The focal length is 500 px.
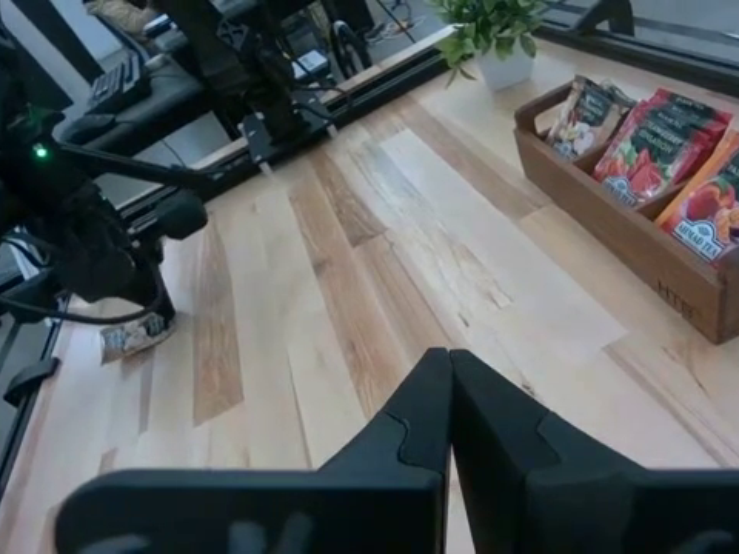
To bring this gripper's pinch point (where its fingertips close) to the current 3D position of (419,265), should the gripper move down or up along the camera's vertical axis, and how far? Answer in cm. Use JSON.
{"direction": "up", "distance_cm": 2.9}

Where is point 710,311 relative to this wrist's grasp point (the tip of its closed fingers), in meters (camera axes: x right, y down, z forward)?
(0.170, 0.000, 0.153)

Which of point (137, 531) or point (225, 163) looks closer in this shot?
point (137, 531)

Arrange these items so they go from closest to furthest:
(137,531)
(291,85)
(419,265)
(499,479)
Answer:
(137,531) → (499,479) → (419,265) → (291,85)

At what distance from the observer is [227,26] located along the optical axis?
60.4 centimetres

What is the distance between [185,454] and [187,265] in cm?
27.9

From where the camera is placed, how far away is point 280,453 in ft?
1.143

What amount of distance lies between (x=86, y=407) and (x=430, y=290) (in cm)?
34.5

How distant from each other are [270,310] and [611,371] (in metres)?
0.303

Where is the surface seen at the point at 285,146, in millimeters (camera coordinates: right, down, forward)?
(-115, -180, 701)

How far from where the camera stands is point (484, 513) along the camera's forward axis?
7.7cm

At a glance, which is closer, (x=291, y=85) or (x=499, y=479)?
(x=499, y=479)

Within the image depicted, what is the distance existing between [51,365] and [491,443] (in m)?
0.611

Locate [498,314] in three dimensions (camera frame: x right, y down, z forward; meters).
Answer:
(0.093, 0.027, 0.355)

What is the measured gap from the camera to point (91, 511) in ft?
0.122

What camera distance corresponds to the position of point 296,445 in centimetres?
34.8

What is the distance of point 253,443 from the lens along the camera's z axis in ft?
1.197

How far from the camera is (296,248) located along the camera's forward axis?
1.749 feet

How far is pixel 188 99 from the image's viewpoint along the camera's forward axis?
40.75 inches

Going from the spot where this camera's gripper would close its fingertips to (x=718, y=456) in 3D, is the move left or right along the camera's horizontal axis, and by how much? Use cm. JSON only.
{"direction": "right", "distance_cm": 15.4}

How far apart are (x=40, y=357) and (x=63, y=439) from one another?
17.3 cm

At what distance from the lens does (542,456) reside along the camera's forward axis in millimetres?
60

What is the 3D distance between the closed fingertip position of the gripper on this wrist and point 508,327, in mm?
249

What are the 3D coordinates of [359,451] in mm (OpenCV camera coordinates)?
(-1, 22, 63)

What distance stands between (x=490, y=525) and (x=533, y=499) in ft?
0.070

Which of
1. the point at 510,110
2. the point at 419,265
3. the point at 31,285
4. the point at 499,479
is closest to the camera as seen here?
the point at 499,479

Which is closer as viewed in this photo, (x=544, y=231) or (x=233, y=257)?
(x=544, y=231)
